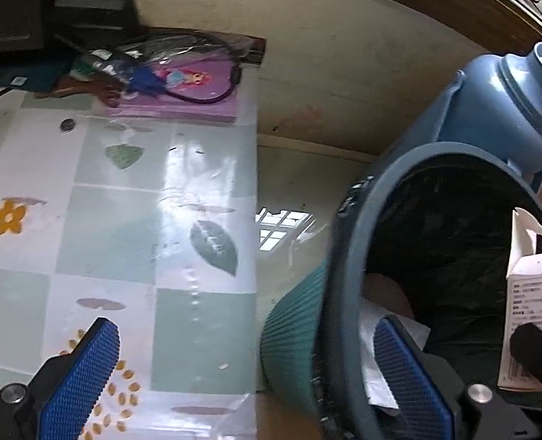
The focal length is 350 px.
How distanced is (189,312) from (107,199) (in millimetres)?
140

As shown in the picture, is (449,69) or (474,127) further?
(449,69)

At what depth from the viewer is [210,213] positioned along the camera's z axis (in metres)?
0.35

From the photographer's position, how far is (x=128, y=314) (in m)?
0.29

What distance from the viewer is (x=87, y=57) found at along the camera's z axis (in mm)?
316

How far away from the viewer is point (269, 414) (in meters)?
0.42

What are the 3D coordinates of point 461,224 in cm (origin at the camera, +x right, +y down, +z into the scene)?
(18.6, 0.4, 31.1)

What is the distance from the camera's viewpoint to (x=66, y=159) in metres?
0.33

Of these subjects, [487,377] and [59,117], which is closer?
[487,377]

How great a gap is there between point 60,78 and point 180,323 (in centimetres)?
32.3

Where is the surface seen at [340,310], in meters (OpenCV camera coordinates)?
(0.035, 0.045, 0.170)

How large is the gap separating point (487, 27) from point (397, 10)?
0.13 metres

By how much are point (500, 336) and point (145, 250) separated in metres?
0.38

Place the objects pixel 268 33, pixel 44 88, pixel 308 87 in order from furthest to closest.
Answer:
pixel 308 87, pixel 268 33, pixel 44 88

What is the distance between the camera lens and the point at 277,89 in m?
0.52

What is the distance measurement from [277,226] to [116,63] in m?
0.31

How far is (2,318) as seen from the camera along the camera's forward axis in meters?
0.25

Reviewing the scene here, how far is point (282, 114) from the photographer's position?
22.61 inches

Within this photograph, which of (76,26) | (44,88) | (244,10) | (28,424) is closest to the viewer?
(28,424)

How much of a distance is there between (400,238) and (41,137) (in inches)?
16.10

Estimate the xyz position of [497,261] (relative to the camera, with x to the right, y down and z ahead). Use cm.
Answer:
(23.3, 4.1, 30.8)

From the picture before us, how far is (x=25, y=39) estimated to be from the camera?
0.843ft

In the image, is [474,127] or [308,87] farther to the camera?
[308,87]
